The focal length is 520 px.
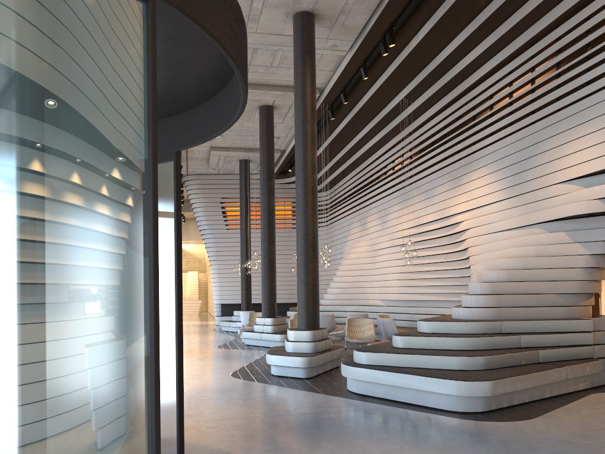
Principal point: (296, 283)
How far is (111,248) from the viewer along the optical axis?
1.74m

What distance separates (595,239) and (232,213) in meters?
17.0

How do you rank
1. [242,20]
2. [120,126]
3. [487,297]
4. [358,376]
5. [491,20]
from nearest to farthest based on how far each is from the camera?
[120,126]
[242,20]
[358,376]
[487,297]
[491,20]

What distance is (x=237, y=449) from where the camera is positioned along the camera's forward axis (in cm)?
445

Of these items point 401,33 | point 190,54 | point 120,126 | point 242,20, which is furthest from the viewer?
point 401,33

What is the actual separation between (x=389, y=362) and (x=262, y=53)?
279 inches

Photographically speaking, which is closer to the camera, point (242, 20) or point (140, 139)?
point (140, 139)

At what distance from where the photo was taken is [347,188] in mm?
18316

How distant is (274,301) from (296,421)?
7.65 metres

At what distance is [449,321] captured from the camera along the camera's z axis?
7095 millimetres

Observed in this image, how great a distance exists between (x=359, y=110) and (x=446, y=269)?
4.43m

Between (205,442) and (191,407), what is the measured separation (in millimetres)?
1531

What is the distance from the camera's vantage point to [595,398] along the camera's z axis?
6.30 metres

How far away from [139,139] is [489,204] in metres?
8.74

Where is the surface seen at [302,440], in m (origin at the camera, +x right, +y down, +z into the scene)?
(0.06, 1.41, 4.68)

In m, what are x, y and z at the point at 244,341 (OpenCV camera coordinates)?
(-1.39, 1.56, 13.89)

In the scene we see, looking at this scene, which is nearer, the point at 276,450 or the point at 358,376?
the point at 276,450

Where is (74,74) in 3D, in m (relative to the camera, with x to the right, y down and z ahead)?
(-0.71, -0.67, 1.66)

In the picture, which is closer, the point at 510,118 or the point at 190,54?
the point at 190,54

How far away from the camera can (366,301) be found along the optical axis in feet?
51.1

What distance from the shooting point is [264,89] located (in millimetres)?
12063

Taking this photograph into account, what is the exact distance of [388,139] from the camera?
14063 millimetres

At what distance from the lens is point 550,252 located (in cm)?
761
